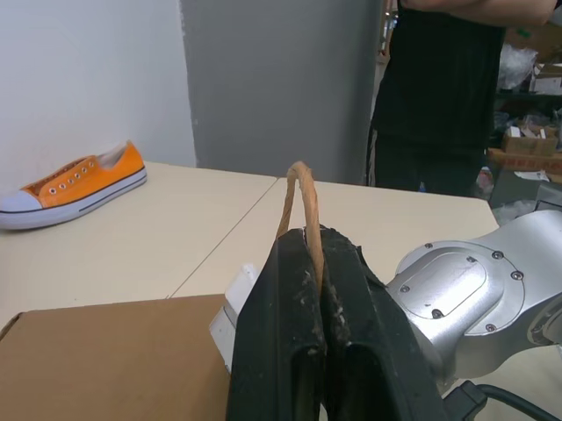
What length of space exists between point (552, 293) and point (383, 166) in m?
0.894

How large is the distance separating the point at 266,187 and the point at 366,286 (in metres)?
0.570

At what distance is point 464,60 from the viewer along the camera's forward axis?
0.851 metres

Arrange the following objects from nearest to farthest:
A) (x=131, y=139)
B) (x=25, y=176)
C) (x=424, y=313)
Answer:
(x=424, y=313), (x=25, y=176), (x=131, y=139)

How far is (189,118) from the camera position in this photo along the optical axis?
93.7 cm

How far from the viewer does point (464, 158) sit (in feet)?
3.071

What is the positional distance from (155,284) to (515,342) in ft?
1.127

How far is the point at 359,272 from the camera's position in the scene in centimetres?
6.8

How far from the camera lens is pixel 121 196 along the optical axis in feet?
1.979

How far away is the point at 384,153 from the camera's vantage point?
1004mm

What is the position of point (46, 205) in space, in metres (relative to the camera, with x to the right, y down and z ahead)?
(-0.338, -0.010, 0.496)

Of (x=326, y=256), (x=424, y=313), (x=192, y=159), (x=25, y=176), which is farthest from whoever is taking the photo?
(x=192, y=159)

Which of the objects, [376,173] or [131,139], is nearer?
[131,139]

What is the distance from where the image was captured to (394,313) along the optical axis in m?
0.062

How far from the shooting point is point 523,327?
0.161m

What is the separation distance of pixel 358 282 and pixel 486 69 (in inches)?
40.00

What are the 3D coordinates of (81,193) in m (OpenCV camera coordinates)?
(-0.312, -0.030, 0.538)

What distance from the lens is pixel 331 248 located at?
7.4cm

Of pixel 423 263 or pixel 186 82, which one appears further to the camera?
pixel 186 82

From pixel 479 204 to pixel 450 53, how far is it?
1.613 feet

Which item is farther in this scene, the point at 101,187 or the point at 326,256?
the point at 101,187

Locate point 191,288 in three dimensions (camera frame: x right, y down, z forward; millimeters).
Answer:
(-100, 85, 388)

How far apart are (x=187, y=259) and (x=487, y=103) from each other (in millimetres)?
865
